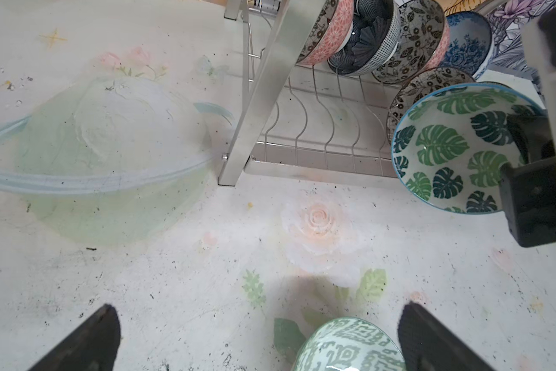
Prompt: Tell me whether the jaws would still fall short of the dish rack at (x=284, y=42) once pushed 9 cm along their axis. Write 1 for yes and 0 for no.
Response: 1

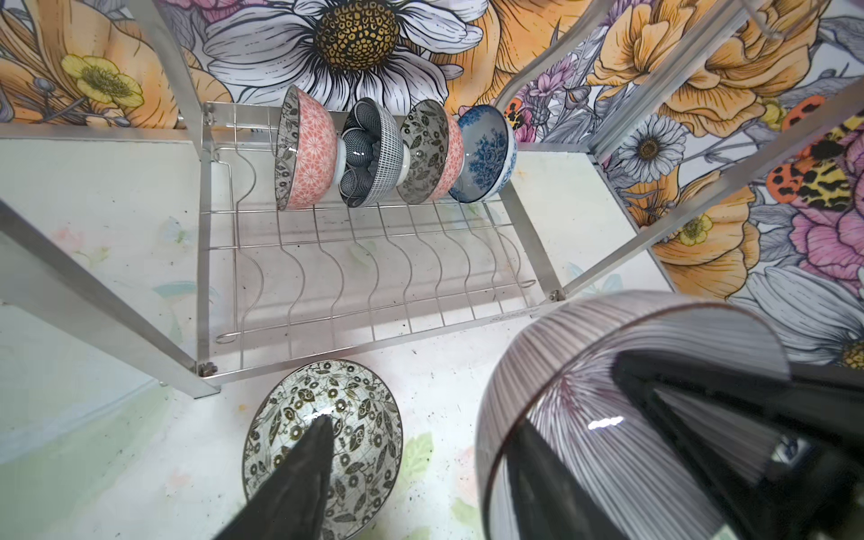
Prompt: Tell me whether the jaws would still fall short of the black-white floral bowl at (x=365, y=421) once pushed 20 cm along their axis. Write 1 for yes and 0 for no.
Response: 0

